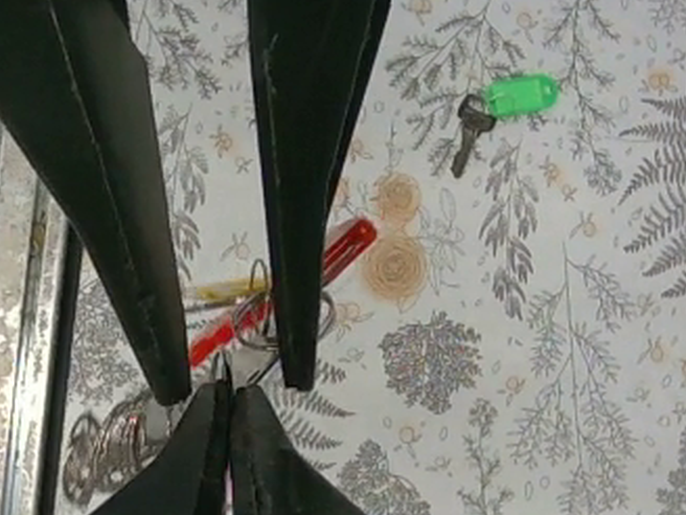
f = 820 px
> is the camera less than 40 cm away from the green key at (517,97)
no
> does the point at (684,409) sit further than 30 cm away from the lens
yes
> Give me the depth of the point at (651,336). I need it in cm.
53.0
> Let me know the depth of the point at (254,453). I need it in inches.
4.1
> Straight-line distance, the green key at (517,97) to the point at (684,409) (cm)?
21.9
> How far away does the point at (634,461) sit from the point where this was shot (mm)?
519
